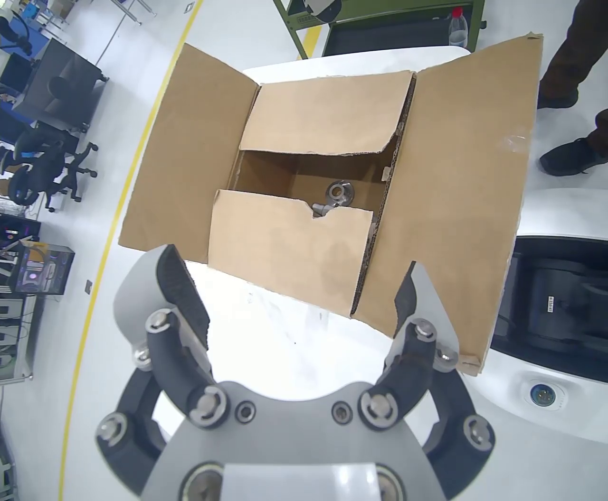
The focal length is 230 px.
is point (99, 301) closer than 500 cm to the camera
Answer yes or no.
yes

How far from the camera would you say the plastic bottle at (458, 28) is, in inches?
approx. 28.9 in

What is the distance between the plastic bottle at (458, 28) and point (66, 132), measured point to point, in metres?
approx. 3.615 m

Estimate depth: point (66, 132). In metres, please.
approx. 2.352 m

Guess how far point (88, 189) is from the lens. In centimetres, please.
approx. 228.8 cm

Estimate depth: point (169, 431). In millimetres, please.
approx. 542 mm

